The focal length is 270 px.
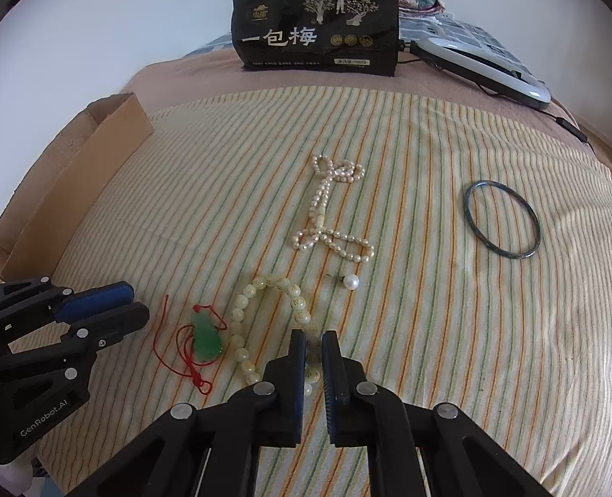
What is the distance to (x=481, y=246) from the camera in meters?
0.147

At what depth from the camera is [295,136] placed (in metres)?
0.220

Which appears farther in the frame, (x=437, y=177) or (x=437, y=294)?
(x=437, y=177)

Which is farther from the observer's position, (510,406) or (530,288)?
(530,288)

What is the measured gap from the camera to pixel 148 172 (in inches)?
9.06

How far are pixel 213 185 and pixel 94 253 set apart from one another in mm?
131

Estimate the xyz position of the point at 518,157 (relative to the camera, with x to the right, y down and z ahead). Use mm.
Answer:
(203, -93, 183)

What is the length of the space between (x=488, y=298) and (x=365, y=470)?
0.388 feet

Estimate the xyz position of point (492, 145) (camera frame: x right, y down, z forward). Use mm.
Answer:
(174, -101, 191)

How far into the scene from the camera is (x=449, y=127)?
209 millimetres

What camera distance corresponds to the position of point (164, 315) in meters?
0.147

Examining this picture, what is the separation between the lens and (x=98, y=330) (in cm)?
10.6

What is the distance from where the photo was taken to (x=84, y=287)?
0.554ft

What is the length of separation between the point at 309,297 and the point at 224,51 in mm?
567

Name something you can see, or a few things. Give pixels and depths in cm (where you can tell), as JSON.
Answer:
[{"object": "cream bead bracelet", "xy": [263, 313]}, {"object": "dark bangle", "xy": [502, 220]}, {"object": "jade pendant", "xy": [206, 339], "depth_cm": 13.5}]

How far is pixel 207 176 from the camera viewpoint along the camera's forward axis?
0.207 metres

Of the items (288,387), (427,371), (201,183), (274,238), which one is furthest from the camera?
(201,183)

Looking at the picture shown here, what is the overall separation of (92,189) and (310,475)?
323mm
